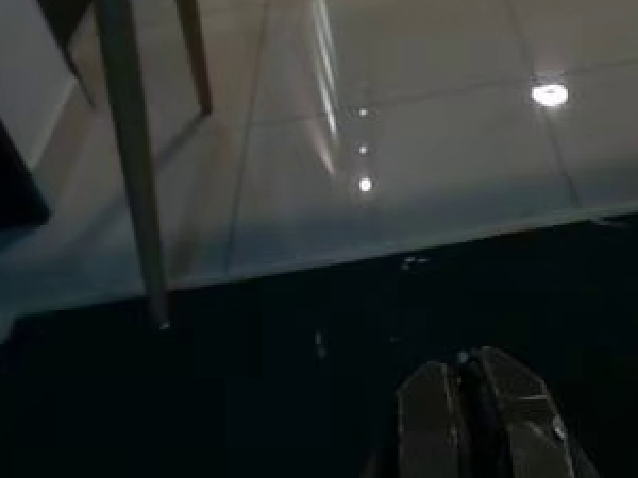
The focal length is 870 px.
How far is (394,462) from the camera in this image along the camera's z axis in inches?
3.28

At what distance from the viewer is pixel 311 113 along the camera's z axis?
1.665 metres

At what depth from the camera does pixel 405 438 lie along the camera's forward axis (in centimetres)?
8.6

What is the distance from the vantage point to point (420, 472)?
81 mm

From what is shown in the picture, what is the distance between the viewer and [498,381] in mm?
95

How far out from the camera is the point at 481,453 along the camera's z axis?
0.083m

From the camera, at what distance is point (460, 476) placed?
0.264ft

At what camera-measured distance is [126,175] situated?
115.6cm
